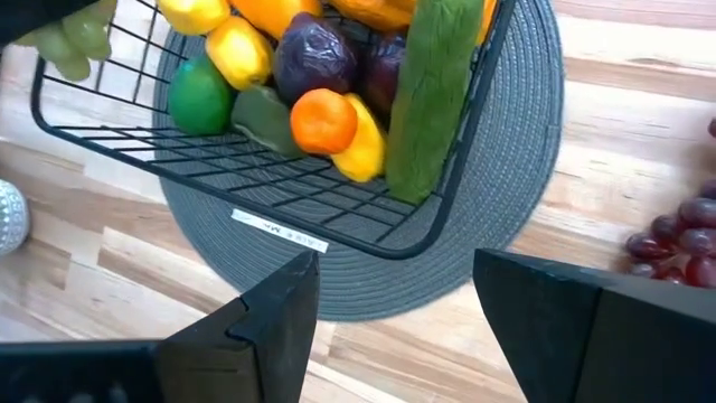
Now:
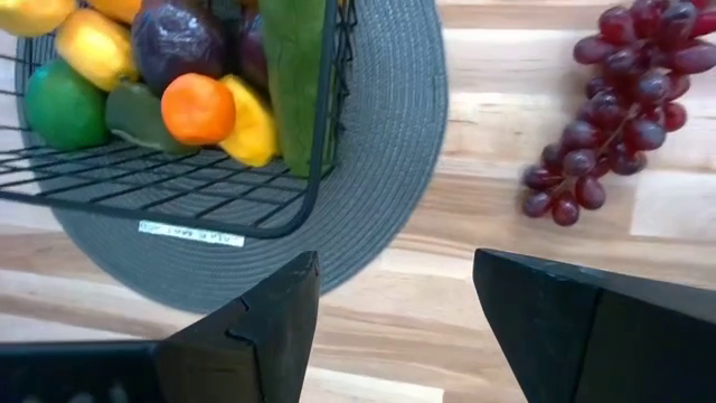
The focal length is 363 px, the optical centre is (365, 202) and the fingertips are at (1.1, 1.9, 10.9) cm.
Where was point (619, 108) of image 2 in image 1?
out of view
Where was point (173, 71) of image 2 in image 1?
[309, 83]
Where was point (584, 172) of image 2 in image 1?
[703, 253]
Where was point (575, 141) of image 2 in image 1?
[698, 219]
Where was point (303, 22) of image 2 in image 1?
[450, 61]
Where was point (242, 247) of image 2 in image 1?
[323, 254]
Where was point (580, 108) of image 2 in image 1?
[705, 184]
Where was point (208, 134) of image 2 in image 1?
[330, 147]
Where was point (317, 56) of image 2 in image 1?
[453, 93]
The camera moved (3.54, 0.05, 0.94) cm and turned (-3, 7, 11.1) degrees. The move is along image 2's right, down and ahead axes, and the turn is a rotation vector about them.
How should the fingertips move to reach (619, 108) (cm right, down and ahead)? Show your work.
Same point in image 1: out of view, so can't triangulate
Estimated depth ≈ 21.2 cm
Right of the camera ≈ 15.0 cm
Down from the camera ≈ -5.6 cm
Offset = (right, down, depth) - fingertips = (15.0, -5.6, 21.2) - (1.1, 1.9, 10.9) = (13.9, -7.5, 10.3) cm
Between the fingers? no
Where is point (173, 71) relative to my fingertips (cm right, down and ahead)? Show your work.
Same point in image 1: (309, 83)
Lens distortion: small
Corrected for the turn = (309, 83) rotated by (3, -7, -11.1) degrees = (236, 76)
Disparity in x = 236 - 173 = 63 px
Pixels from centre = 236 - 365 = -129 px
Depth = (focal length * move right - pixels from centre * move ahead) / disparity = (363 * 3.54 - (-129) * 0.94) / 63 = (1285.02 - (-121.26)) / 63 = 1406.28 / 63 = 22.3 cm
Right of the camera = (x - centre x) * depth / focal length = (173 - 365) * 22.3 / 363 = -11.8 cm
Down from the camera = (y - centre y) * depth / focal length = (71 - 202) * 22.3 / 363 = -8.0 cm
Offset = (right, down, depth) - fingertips = (-11.8, -8.0, 22.3) - (1.1, 1.9, 10.9) = (-12.9, -9.9, 11.4) cm
Between the fingers? no
